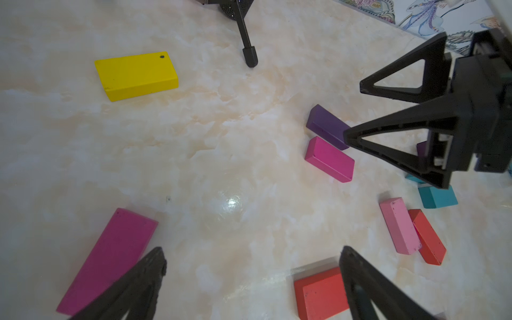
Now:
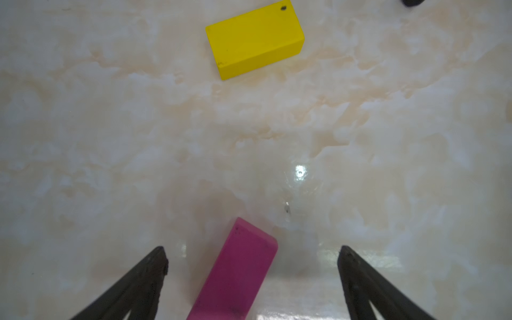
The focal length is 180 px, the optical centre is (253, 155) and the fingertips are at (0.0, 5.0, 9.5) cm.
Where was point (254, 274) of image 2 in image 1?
[132, 250]
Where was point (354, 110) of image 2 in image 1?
[218, 126]
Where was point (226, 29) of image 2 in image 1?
[113, 65]
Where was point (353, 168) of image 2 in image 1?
[218, 164]
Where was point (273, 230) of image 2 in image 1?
[156, 214]
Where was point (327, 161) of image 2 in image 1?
[200, 160]
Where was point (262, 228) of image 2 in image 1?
[145, 214]
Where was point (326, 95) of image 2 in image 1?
[199, 116]
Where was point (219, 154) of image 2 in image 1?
[106, 159]
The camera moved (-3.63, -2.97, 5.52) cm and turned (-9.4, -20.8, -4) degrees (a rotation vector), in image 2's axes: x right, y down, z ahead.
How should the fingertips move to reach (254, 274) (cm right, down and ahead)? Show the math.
In image 1: (132, 250)
Lens distortion: small
With the camera's turn undone = (132, 250) rotated by (9.4, 20.8, 4) degrees = (211, 199)
Parallax in y = 199 - 274 = -75 px
Pixels from centre = 199 - 155 = 44 px
Depth = (focal length * move down - pixels from centre * move ahead) / parallax = (180 * (-2.97) - 44 * 5.52) / (-75) = (-534.6 - 242.88) / (-75) = -777.48 / (-75) = 10.4 cm
Right of the camera ~ 0.0 cm
Down from the camera ~ 6.4 cm
Offset = (right, down, depth) - fingertips = (0.0, 6.4, 10.4) - (0.0, 5.0, 9.5) = (0.0, 1.4, 0.9) cm
Between the fingers? maybe
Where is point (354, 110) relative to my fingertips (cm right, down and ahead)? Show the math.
In image 1: (218, 126)
Lens distortion: small
With the camera's turn undone = (218, 126) rotated by (9.4, 20.8, 4) degrees = (287, 94)
Parallax in x = 287 - 354 = -67 px
Pixels from centre = 287 - 253 = 34 px
Depth = (focal length * move right - pixels from centre * move ahead) / parallax = (180 * (-3.63) - 34 * 5.52) / (-67) = (-653.4 - 187.68) / (-67) = -841.08 / (-67) = 12.6 cm
Right of the camera ~ 7.1 cm
Down from the camera ~ -3.0 cm
Offset = (right, down, depth) - fingertips = (7.1, -3.0, 12.6) - (0.0, 5.0, 9.5) = (7.1, -8.0, 3.1) cm
Between the fingers? no
